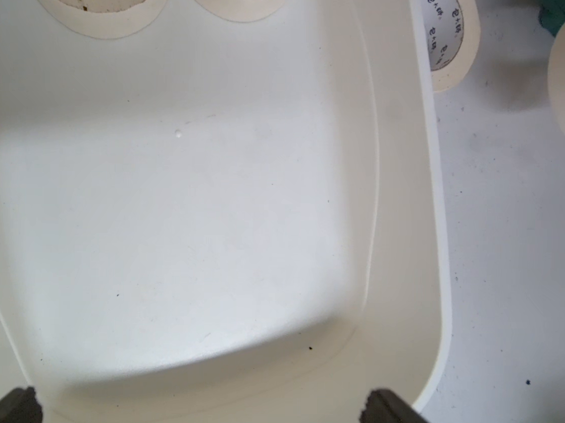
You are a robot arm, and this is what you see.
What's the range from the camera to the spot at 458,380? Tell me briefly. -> The depth is 396 mm.
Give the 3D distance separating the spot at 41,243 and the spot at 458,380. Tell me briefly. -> 419 mm or so.
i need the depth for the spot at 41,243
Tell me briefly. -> Approximately 229 mm.
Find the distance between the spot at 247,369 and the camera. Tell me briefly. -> Depth: 295 mm.
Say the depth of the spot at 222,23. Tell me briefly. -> I'd estimate 291 mm.
